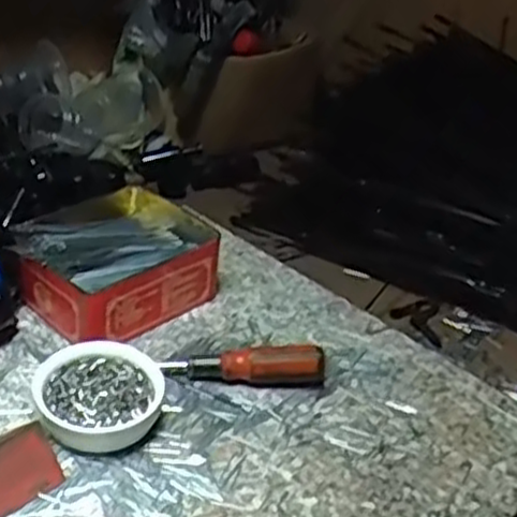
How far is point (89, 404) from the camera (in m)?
0.45
